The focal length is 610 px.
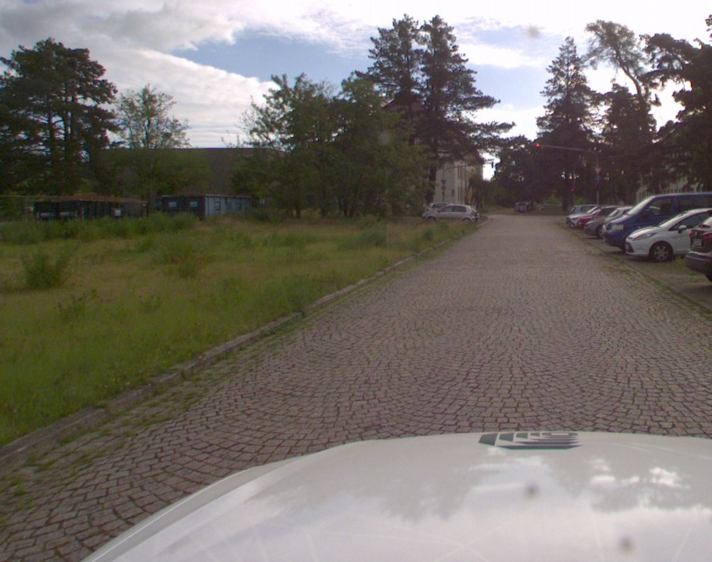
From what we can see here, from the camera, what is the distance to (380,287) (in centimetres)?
1209

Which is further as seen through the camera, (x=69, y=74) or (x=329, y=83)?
(x=69, y=74)

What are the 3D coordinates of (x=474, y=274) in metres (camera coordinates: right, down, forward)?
(2.65, -0.12, 13.19)

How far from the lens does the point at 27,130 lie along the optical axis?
6682 centimetres

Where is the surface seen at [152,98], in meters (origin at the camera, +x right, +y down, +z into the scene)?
(-21.19, -20.17, 73.08)

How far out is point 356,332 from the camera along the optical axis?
7.82m

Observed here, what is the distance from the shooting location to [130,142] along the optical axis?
72622mm

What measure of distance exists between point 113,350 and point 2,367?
3.02 ft

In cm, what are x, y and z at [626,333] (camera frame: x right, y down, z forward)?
(320, 66, 677)

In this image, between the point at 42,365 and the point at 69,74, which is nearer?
the point at 42,365

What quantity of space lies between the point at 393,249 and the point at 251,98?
2924 cm

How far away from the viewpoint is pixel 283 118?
4129cm

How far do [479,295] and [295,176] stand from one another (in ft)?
108

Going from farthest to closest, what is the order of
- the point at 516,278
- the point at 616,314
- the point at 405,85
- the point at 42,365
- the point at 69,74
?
the point at 69,74
the point at 405,85
the point at 516,278
the point at 616,314
the point at 42,365

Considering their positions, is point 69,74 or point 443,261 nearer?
point 443,261

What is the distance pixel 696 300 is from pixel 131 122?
230ft

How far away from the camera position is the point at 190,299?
10607 millimetres

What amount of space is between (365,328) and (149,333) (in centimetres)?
235

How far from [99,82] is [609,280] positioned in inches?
3060

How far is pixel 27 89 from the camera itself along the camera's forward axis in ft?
228

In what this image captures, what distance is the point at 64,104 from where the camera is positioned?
7148 cm

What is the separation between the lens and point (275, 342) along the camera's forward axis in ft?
25.7

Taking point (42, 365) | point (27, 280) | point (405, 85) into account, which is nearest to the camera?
point (42, 365)
